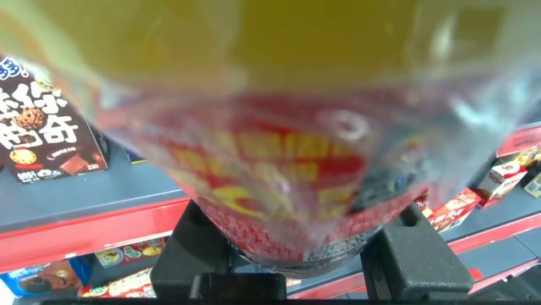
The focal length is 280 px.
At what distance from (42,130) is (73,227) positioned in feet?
0.33

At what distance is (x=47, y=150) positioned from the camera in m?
0.28

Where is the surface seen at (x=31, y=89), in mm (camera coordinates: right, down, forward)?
(-211, -56, 245)

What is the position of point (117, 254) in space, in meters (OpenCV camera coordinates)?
(-0.325, 0.214, 0.588)

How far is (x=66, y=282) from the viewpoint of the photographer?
557 mm

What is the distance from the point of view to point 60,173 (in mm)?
305

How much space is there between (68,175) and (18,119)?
0.257 ft

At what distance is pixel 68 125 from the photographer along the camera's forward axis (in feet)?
0.91

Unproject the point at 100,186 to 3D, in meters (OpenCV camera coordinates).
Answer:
(-0.189, 0.037, 0.307)

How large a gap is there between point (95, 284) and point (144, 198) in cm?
41.2

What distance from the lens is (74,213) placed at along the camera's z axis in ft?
0.93

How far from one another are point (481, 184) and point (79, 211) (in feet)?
3.24

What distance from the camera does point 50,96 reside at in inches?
9.98

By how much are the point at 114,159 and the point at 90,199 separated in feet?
0.20

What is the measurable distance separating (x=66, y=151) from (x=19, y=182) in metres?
0.06

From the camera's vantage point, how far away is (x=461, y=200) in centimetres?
71.6

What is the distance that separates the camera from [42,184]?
0.30 m

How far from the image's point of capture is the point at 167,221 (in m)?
0.31
